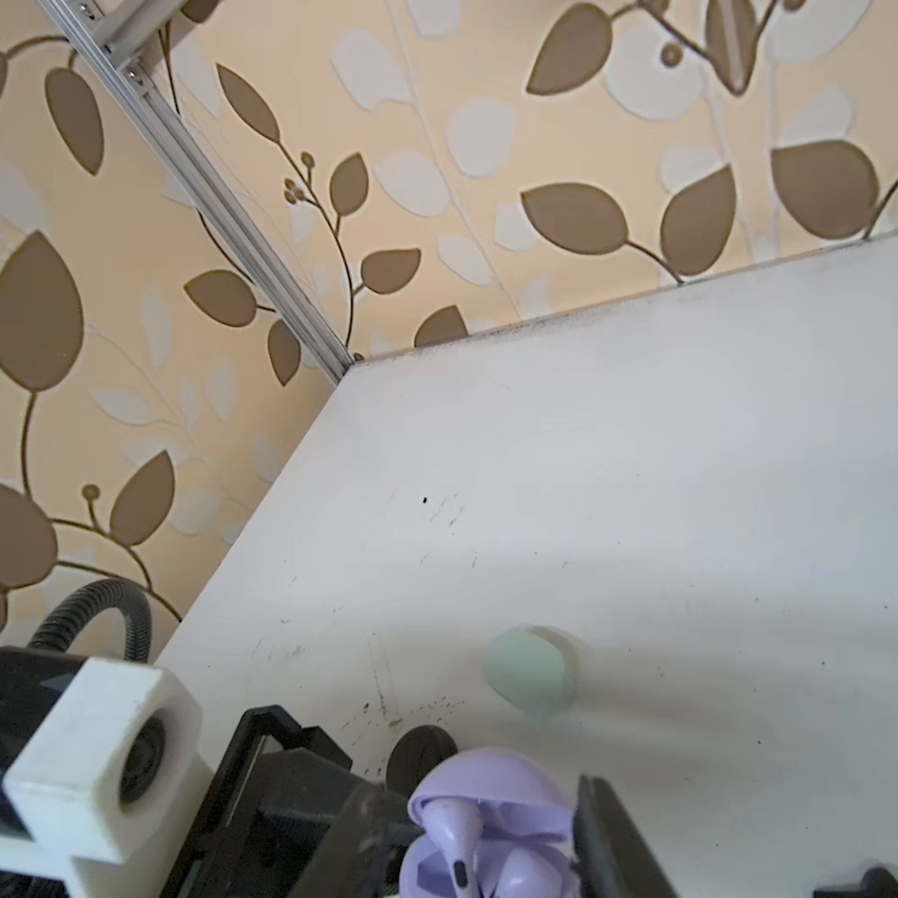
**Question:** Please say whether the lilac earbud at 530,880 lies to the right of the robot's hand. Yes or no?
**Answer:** yes

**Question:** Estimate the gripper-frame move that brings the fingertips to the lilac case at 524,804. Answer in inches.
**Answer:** 0.5 to the right, then 2.1 down, then 1.5 forward

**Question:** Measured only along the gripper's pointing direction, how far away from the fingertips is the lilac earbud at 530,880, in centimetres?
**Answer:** 2.6

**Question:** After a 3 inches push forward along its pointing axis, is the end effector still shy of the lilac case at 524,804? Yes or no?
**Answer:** no

